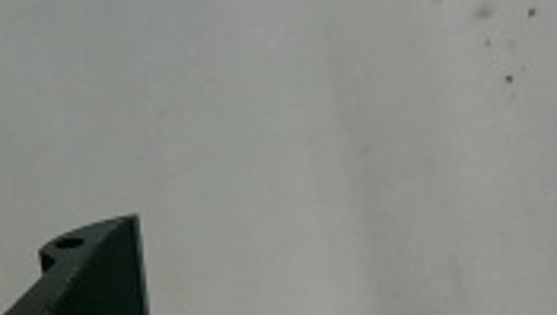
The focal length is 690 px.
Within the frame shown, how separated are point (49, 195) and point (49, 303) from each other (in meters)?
0.165

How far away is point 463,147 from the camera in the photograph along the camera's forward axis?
21.9cm

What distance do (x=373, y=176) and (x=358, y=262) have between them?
1.13 inches

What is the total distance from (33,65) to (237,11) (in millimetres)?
68

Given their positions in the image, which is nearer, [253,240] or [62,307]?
[62,307]

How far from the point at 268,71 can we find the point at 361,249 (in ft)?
0.212

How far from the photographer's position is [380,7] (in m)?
0.221

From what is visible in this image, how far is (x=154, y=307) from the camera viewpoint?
23.1 cm

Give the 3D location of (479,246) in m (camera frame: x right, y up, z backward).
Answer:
(0.065, -0.029, -0.219)

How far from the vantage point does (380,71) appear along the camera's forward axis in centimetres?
22.1

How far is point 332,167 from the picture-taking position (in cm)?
22.4

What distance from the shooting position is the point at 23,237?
0.771ft

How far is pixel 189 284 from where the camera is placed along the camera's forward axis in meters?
0.230

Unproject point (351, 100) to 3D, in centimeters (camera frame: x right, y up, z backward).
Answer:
(2.4, 1.8, -22.3)

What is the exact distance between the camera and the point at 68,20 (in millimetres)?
232

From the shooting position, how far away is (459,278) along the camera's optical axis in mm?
220

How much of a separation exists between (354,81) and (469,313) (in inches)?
3.33

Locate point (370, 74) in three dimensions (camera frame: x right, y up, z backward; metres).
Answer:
(0.030, 0.026, -0.222)

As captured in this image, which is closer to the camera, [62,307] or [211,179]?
[62,307]

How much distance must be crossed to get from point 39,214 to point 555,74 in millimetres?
173
